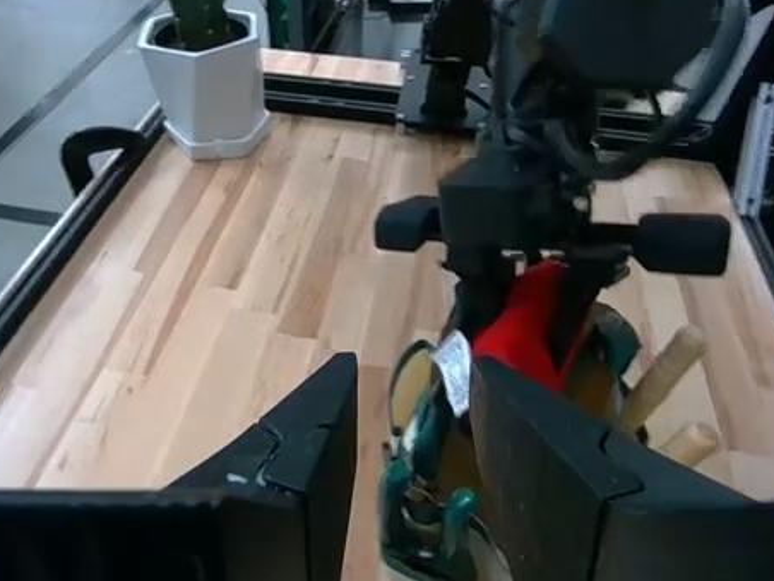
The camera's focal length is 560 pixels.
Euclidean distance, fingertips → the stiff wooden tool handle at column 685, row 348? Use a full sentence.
The separation between the fingertips and the stiff wooden tool handle at column 685, row 348 measures 24.2 centimetres.
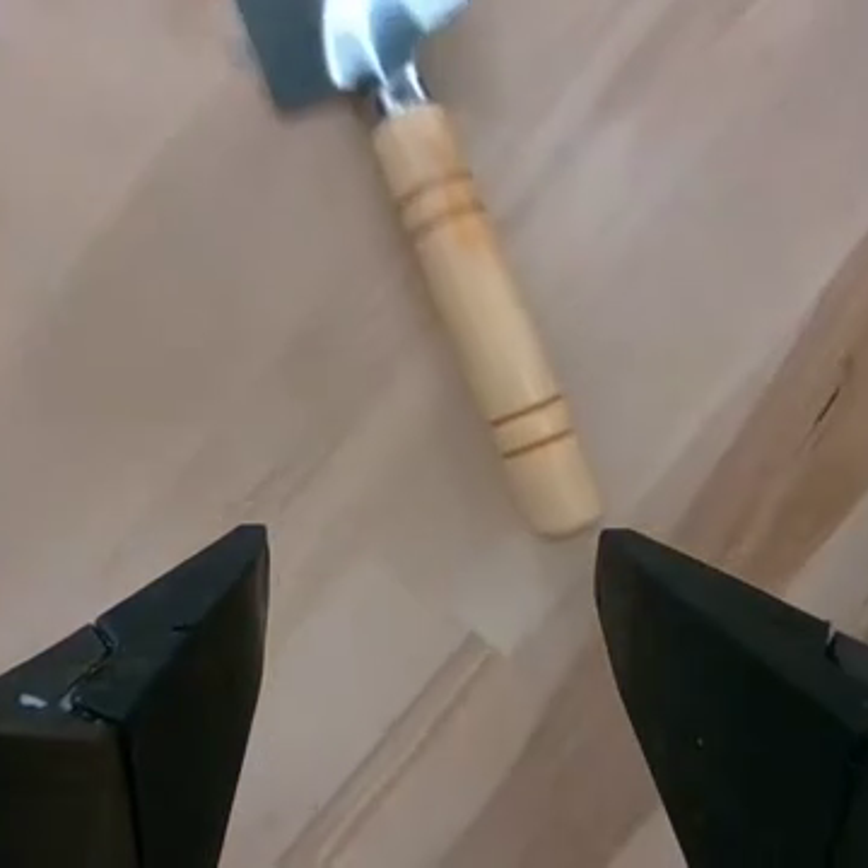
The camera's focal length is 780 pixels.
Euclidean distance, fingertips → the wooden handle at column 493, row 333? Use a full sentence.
The separation between the fingertips and the wooden handle at column 493, row 333 measures 6.7 centimetres.
